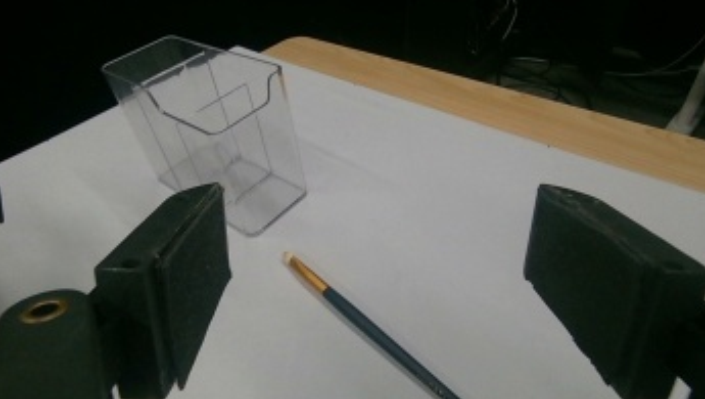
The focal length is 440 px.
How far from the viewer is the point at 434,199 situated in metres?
0.313

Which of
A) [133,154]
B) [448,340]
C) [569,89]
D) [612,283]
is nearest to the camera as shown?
[612,283]

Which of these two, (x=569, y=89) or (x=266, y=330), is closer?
(x=266, y=330)

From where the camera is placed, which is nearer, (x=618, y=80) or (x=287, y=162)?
(x=287, y=162)

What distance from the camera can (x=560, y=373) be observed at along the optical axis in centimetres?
21.4

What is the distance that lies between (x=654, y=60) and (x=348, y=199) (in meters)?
1.757

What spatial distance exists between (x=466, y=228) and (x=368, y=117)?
15.7 cm

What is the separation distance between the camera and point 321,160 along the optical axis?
1.181 feet

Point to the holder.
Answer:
[211,125]

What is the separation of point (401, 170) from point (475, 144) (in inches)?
2.60

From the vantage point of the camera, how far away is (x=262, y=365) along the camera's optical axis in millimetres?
232

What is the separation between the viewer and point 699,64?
5.058 ft

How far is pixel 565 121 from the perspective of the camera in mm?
399

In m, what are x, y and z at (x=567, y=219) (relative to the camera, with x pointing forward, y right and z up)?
(0.090, 0.043, -0.004)

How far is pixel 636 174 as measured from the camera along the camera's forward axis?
30.9 centimetres

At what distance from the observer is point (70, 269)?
0.297 metres

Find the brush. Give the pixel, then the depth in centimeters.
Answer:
(387, 340), 22.9 centimeters

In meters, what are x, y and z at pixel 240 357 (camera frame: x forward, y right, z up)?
(0.237, -0.061, -0.085)

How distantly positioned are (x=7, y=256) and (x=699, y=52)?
1940 mm
